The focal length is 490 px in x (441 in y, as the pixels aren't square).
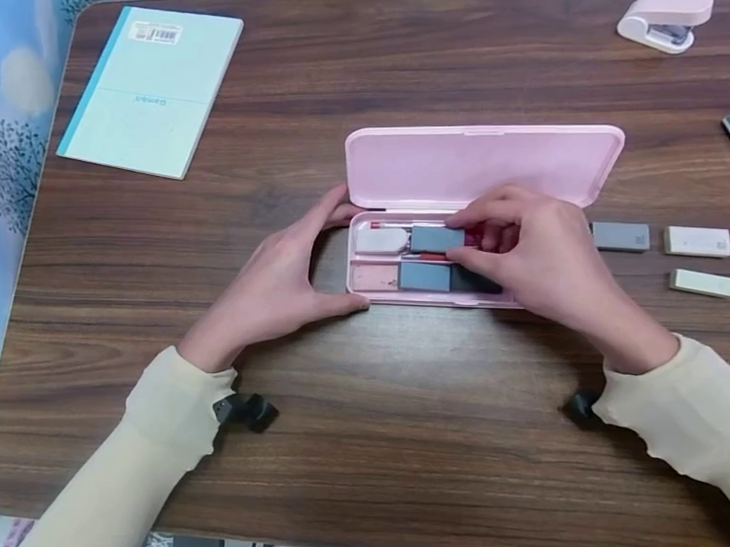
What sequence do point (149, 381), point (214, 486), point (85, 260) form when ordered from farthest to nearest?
point (85, 260) > point (214, 486) > point (149, 381)

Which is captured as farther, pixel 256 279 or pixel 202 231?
pixel 202 231

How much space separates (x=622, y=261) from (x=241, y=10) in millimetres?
476

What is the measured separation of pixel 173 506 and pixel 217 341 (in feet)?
0.602

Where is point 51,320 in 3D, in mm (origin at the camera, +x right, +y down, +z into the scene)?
(-295, 50, 439)

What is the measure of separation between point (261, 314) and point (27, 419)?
0.264 m

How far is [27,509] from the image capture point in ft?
1.341

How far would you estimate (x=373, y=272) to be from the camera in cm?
43.6

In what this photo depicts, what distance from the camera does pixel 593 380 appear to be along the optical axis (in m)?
0.422

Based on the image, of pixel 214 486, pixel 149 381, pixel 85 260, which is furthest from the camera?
pixel 85 260

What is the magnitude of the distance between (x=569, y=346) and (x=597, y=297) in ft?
0.334

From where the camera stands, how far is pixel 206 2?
0.526 meters

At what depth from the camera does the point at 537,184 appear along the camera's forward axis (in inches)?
16.27

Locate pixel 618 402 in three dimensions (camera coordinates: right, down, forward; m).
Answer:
(0.168, 0.095, 0.354)

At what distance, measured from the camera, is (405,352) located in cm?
43.3

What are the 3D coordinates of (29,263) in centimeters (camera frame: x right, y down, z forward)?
(-33.1, -1.1, 45.7)

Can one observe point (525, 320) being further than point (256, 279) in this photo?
Yes

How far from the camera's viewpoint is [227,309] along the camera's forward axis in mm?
358

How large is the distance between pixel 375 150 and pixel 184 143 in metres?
0.209

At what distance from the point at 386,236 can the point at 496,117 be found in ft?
0.568

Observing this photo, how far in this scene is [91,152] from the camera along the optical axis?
47.5 cm

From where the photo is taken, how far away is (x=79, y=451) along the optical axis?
42.0cm

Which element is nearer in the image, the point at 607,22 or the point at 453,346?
the point at 453,346
